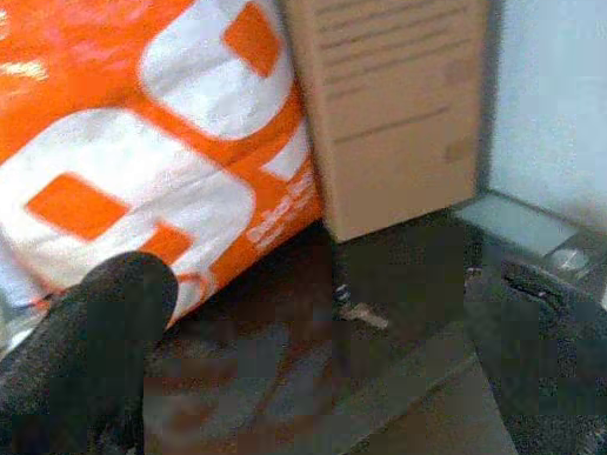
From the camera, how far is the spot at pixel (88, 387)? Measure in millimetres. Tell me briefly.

Looks like 65 millimeters.

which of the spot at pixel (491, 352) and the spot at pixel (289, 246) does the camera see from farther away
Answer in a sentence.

The spot at pixel (289, 246) is the farther one.

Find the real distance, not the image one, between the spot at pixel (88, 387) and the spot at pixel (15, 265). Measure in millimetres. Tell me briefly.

Straight line: 506 millimeters.

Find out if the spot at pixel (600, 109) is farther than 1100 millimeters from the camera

No.

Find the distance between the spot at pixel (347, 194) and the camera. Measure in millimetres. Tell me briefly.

Roughly 504 millimeters from the viewpoint.

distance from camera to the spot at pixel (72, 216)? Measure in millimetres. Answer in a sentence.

I'd estimate 381 millimeters.

